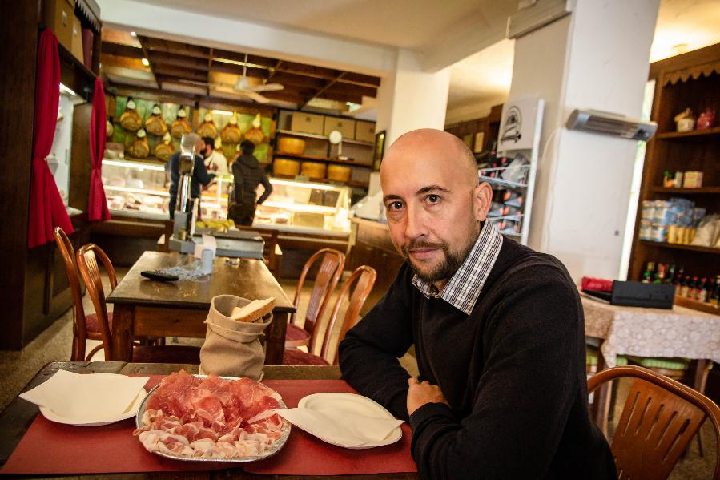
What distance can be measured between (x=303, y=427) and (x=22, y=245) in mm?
3379

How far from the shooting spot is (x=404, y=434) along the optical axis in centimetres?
108

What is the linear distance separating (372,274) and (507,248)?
4.06 ft

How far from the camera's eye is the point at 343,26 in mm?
5684

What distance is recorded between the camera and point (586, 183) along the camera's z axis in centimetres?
361

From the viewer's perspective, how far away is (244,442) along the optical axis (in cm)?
89

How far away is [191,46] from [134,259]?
2.96 meters

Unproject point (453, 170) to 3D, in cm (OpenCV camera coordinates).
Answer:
(22, -16, 117)

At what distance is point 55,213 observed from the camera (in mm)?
3805

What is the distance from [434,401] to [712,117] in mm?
4418

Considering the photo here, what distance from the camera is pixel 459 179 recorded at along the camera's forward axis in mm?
1181

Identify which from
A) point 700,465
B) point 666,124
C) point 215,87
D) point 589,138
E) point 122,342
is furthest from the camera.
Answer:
point 215,87

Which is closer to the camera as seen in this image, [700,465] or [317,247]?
[700,465]

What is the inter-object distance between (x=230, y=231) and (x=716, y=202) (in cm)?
412

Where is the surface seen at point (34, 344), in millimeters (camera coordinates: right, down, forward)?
(-2335, 754, 3668)

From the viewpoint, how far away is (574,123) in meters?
3.39

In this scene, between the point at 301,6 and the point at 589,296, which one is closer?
the point at 589,296

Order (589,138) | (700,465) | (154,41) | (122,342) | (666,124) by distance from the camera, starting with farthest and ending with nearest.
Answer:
(154,41) → (666,124) → (589,138) → (700,465) → (122,342)

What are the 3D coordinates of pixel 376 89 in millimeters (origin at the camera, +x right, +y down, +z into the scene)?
(264, -2368, 8031)

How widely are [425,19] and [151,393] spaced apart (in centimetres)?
500

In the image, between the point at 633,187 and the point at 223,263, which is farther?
the point at 633,187

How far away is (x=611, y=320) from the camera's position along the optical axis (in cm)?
264

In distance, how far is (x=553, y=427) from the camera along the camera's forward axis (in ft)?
2.98
